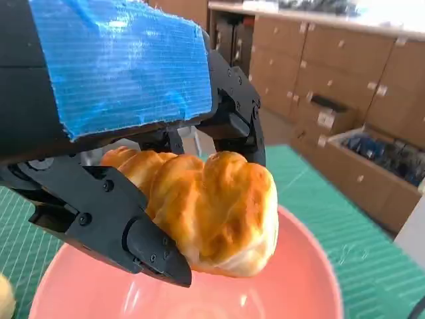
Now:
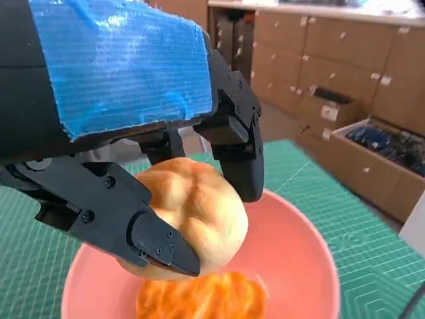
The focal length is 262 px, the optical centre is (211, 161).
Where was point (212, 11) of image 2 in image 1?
[212, 14]
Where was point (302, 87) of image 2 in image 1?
[299, 93]
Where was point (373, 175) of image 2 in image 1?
[367, 184]
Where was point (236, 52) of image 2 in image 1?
[235, 56]
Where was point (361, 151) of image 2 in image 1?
[355, 159]
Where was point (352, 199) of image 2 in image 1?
[351, 209]
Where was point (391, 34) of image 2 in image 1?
[388, 45]
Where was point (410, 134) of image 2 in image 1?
[404, 144]
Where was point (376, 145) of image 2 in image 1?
[370, 154]
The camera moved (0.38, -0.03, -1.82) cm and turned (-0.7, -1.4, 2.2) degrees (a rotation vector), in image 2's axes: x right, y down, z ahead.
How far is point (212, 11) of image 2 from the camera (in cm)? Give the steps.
In image 1: (212, 14)
Lens distortion: small
With the camera's turn undone = (212, 14) rotated by (0.7, 1.4, -2.2) degrees = (213, 10)
Shift in x = 213 - 212 = 1 px, too small to triangulate
Depth by eye ≈ 254.4 cm
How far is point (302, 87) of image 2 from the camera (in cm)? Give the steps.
In image 1: (299, 93)
Lens distortion: small
With the camera's turn undone = (299, 93) rotated by (0.7, 1.4, -2.2) degrees = (304, 85)
Shift in x = 304 - 302 = 2 px, too small to triangulate
Depth by eye ≈ 211.8 cm
